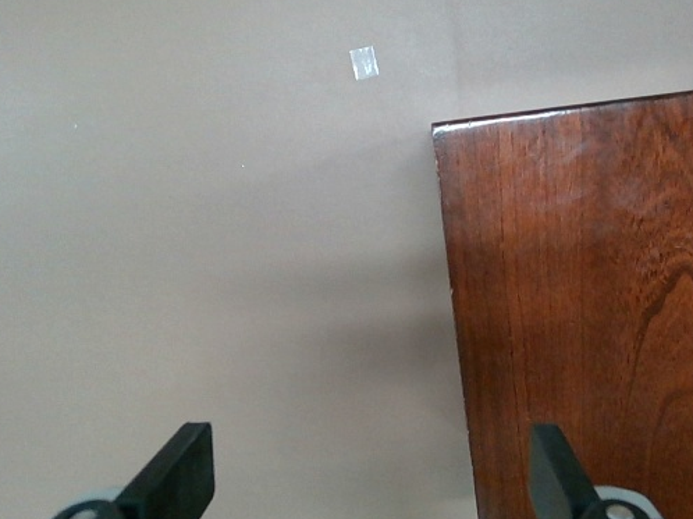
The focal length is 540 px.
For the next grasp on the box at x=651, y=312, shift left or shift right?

Right

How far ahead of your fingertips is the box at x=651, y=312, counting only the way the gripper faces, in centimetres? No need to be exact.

20 cm

